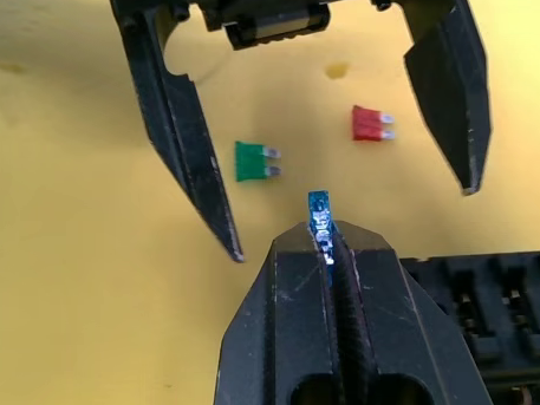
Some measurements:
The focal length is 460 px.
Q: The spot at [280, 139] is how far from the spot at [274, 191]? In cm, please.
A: approx. 2.9cm
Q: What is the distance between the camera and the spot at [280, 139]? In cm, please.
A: approx. 20.8cm
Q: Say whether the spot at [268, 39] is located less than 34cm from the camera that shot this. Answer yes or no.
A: yes
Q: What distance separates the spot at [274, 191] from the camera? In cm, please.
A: approx. 19.1cm
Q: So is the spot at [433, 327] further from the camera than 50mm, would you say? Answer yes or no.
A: yes
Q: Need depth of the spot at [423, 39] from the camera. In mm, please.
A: approx. 148mm
